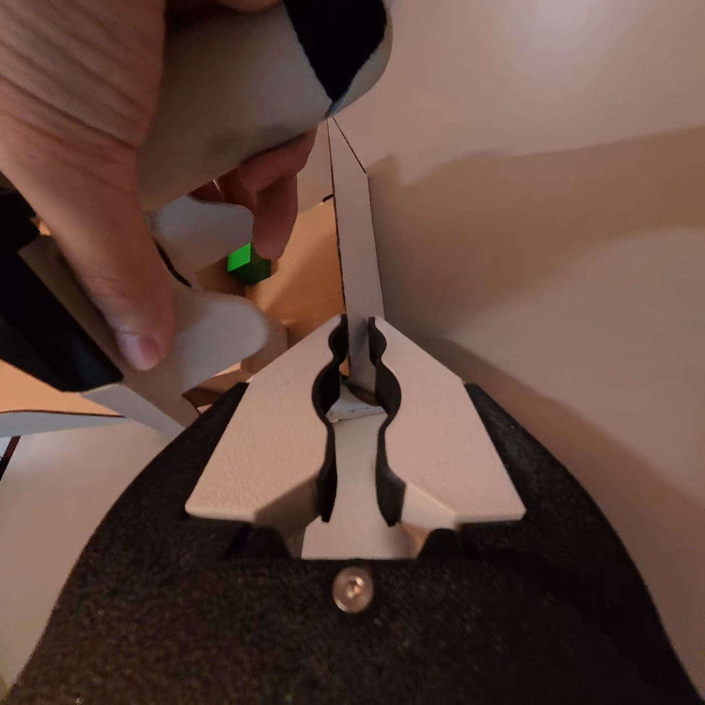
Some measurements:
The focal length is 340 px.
[request] What's the distance to pixel (11, 371) from the camera position?
a) 18.7 cm
b) 12.9 cm
[reply] a
[request] For this image, determine the depth of pixel (122, 286).
a) 4.7 cm
b) 28.8 cm
c) 15.7 cm
d) 8.6 cm
[reply] d
[request] Does pixel (456, 174) sit beyond the 9 cm mark from the camera?
a) No
b) Yes
[reply] b
[request] Which is nearer to us in this shot, pixel (634, 494) or pixel (152, 486)?
a) pixel (634, 494)
b) pixel (152, 486)
[reply] b
[request] I want to know how far pixel (436, 255) is from pixel (365, 291).
a) 2.7 cm
b) 1.5 cm
c) 5.0 cm
[reply] c
[request] Report the depth value at pixel (436, 255).
a) 18.0 cm
b) 36.1 cm
c) 4.4 cm
d) 8.9 cm
[reply] a
